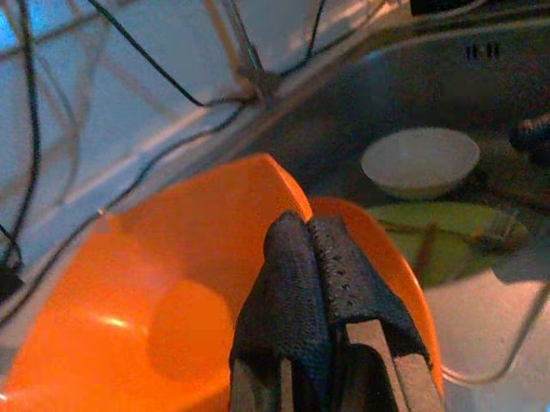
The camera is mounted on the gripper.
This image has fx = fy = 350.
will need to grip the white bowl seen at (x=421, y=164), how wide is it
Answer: around 16.1 centimeters
